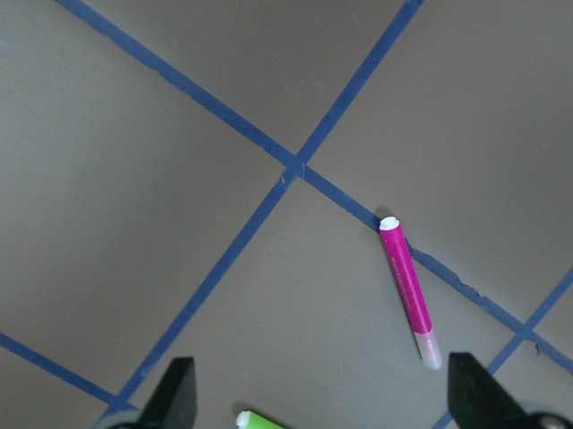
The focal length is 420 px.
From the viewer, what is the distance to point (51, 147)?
0.288 meters

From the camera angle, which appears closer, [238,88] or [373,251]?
[238,88]

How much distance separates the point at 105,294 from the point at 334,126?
0.212m

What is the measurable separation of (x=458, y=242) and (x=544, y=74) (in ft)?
0.444

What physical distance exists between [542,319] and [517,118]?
0.167m

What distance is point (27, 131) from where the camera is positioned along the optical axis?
11.21 inches

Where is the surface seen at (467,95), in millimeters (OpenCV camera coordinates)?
(128, -85, 297)

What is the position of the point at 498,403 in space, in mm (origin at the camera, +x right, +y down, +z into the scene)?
(56, 51, 111)

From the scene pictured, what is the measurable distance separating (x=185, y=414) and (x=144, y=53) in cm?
23.4

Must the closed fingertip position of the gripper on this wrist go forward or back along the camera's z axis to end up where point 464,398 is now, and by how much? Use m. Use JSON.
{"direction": "back", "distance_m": 0.028}

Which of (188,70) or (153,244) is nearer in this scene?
(188,70)

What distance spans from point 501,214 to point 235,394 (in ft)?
0.836

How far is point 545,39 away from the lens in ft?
0.955

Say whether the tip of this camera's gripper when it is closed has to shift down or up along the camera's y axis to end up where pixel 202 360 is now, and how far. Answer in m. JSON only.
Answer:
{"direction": "down", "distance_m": 0.059}

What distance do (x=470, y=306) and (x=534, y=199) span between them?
0.097 m

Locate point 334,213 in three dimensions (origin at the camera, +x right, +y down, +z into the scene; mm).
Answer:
(34, -1, 311)

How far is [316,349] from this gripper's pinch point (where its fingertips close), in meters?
0.184

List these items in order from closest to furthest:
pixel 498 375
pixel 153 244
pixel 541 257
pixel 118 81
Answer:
pixel 118 81 → pixel 153 244 → pixel 541 257 → pixel 498 375

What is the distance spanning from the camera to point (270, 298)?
0.324 meters

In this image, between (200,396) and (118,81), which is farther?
(200,396)

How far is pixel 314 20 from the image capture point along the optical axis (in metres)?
0.280

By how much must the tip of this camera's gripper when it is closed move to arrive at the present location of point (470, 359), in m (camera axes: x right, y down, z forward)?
(0.048, -0.010, -0.024)

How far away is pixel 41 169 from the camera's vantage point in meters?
0.291

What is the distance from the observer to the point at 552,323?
13.53 inches

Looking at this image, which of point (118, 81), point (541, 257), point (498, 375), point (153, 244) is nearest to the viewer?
point (118, 81)

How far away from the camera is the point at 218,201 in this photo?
0.998ft

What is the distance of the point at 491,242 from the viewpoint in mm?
324
